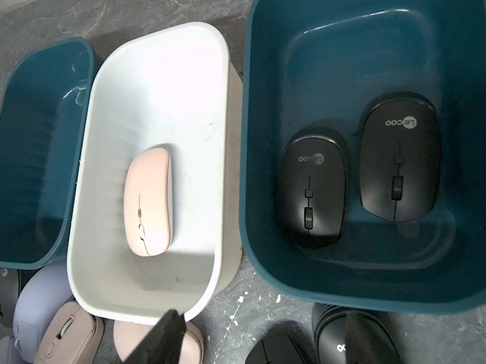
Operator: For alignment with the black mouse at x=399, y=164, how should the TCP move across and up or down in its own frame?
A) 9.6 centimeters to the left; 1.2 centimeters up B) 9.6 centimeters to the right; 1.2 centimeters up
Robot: B
